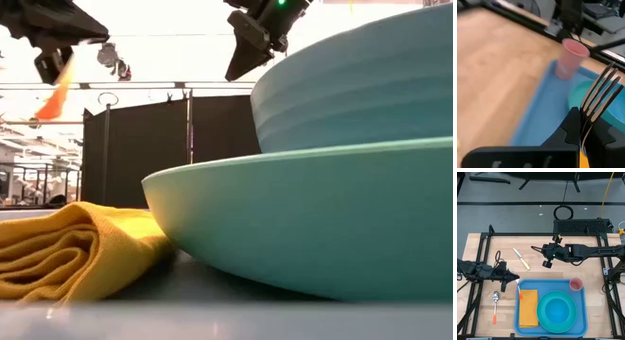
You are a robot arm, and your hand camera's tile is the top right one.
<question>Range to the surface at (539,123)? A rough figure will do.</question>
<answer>Its depth is about 0.33 m.</answer>
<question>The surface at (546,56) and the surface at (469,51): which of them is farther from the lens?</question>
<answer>The surface at (546,56).</answer>
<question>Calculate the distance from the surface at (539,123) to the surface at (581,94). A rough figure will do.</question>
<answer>Somewhere around 0.16 m.</answer>
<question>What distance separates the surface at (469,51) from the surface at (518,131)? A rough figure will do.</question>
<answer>Close to 0.27 m.</answer>
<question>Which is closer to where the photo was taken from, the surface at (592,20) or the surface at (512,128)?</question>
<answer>The closer one is the surface at (512,128).</answer>
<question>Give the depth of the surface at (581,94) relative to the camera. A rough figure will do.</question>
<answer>Roughly 0.43 m.</answer>
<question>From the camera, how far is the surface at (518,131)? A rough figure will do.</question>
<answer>The camera is 0.30 m from the surface at (518,131).</answer>
